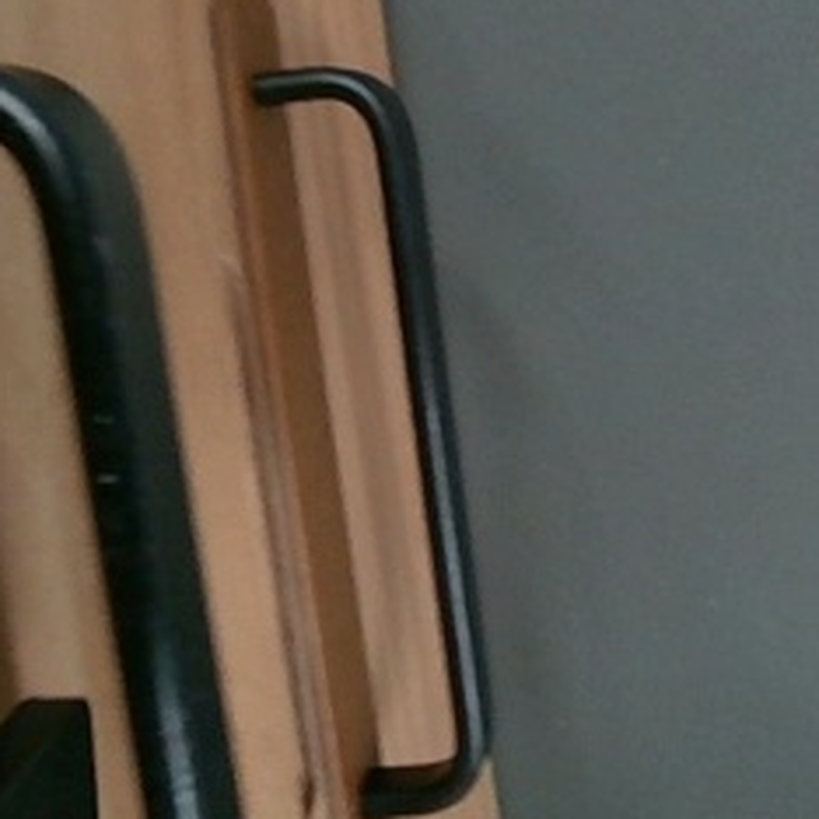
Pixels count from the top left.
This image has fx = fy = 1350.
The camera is 409 millimeters above the work surface.
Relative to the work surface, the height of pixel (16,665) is 263 millimeters.
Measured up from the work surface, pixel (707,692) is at 0 millimeters.
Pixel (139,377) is 279 millimeters above the work surface.
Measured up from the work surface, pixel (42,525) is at 251 millimeters.
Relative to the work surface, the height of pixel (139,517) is 281 millimeters.
